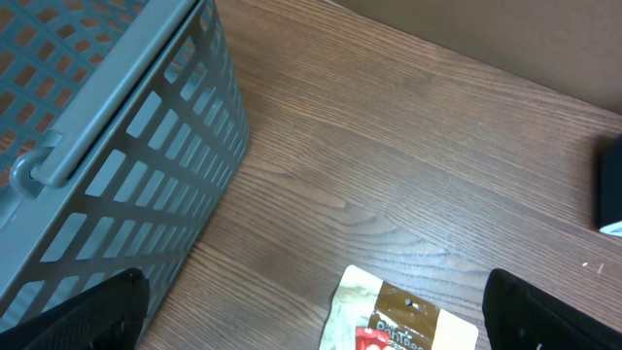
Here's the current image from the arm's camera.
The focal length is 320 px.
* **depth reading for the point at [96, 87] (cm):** 14
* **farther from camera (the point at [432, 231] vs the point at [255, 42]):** point at [255, 42]
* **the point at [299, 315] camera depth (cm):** 36
